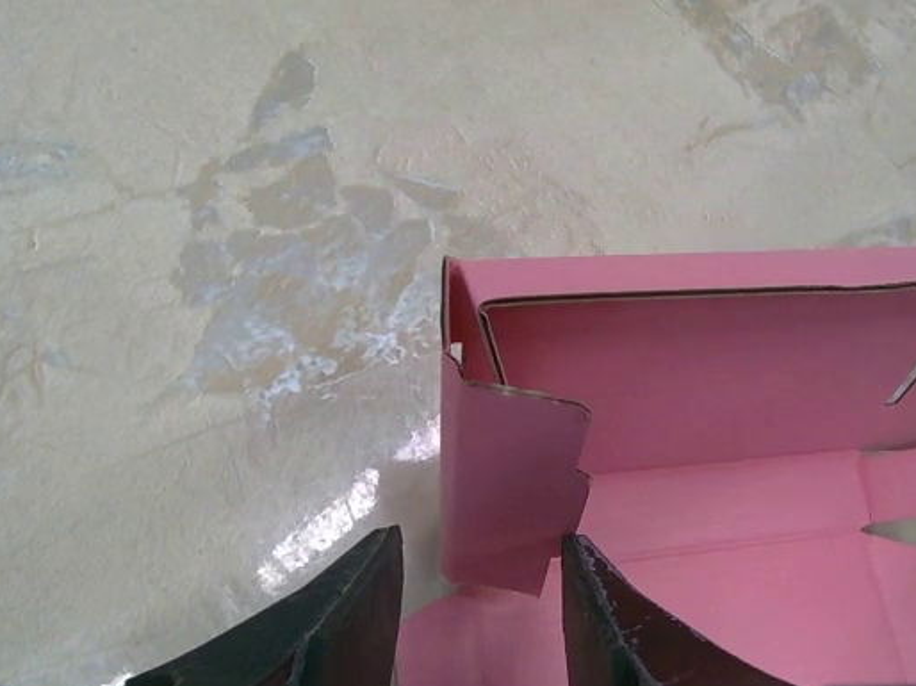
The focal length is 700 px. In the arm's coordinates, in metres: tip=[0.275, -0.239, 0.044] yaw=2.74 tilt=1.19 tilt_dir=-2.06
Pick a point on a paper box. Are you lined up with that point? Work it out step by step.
Paper box: pixel (711, 414)
Where the gripper would land if lowered straight down: (481, 548)
Error right in the image ≈ 0.057 m
Error up in the image ≈ 0.035 m
Image right, in the arm's axes = (cos(yaw), sin(yaw)) = (cos(2.74), sin(2.74)) = (-0.920, 0.391)
Image up, in the arm's axes = (-sin(yaw), cos(yaw)) = (-0.391, -0.920)
Move = error right × image right + error up × image up = 0.057 × (-0.920, 0.391) + 0.035 × (-0.391, -0.920) = (-0.066, -0.010) m
New position = tip + move = (0.275, -0.239) + (-0.066, -0.010) = (0.209, -0.249) m
Distance to move = √((-0.066)² + (-0.010)²) = 0.067 m
Lined up (within 0.02 m)? 0.067 ≥ 0.02, so no
